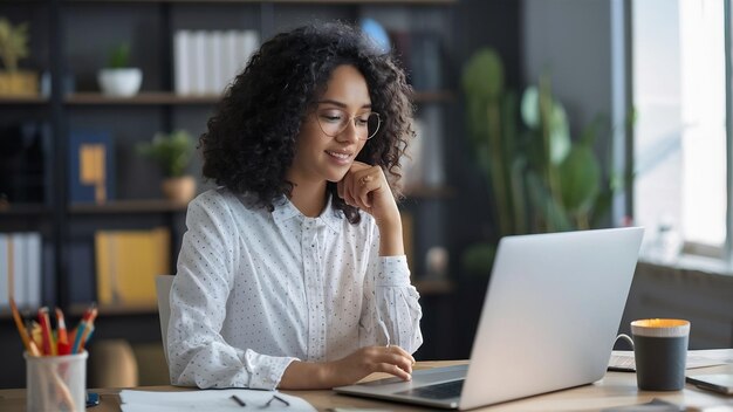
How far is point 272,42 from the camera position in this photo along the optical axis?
228cm

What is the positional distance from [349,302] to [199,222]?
328 mm

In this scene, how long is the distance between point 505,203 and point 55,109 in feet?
6.01

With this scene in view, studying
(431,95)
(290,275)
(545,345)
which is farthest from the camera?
(431,95)

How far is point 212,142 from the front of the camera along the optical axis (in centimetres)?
231

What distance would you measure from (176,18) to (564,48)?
1.61 m

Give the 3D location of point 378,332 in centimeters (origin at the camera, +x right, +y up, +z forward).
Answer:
(2, -23, 218)

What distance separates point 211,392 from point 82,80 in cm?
326

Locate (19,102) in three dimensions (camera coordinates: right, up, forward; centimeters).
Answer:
(-138, 41, 471)

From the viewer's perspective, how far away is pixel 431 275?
5.07 metres

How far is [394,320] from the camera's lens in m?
2.16

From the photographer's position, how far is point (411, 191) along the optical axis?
4.94 metres

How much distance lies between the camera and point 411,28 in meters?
5.14

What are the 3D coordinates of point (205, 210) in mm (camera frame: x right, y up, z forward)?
(-293, -7, 2148)

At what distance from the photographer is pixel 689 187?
4.26 m

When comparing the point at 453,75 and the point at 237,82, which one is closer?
the point at 237,82

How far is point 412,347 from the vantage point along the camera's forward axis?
2.19 meters

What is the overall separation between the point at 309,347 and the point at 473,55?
303 centimetres

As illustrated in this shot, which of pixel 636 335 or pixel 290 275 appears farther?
pixel 290 275

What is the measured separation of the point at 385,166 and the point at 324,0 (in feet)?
8.64

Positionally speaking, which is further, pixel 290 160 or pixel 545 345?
pixel 290 160

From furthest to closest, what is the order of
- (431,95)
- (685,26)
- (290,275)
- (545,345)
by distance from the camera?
(431,95) > (685,26) > (290,275) > (545,345)

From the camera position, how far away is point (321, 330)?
87.4 inches
